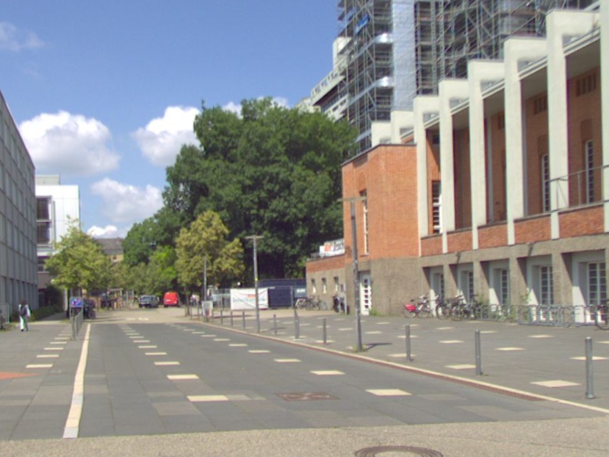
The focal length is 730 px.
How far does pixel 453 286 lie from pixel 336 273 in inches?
756

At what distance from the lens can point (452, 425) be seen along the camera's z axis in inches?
334

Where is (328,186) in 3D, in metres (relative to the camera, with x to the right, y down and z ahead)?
(2.09, -3.82, 71.19)

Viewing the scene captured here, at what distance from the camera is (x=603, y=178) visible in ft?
101

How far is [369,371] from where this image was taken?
14.7 m

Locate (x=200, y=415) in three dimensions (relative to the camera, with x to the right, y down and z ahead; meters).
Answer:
(-1.29, 2.27, 8.91)

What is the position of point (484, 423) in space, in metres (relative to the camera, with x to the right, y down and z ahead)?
(2.08, 2.21, 8.68)

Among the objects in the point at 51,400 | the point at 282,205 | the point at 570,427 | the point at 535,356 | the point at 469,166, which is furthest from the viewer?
the point at 282,205

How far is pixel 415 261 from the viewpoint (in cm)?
4023

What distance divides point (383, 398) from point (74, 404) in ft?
14.5

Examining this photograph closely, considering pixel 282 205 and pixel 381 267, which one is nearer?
pixel 381 267

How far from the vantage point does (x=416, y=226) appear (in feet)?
133

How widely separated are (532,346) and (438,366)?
5.28 meters

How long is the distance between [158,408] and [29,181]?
69.3 meters

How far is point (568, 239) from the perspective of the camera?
93.1ft

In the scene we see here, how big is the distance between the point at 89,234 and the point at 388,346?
30.4m

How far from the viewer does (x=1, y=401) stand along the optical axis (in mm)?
10014

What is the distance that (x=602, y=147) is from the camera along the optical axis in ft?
101

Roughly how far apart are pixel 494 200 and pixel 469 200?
246 cm

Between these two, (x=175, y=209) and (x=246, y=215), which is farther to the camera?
(x=175, y=209)

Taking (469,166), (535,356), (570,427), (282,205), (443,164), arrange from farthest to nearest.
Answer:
(282,205), (469,166), (443,164), (535,356), (570,427)

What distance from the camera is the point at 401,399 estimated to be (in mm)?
10586

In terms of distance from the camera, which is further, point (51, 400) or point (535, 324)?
point (535, 324)
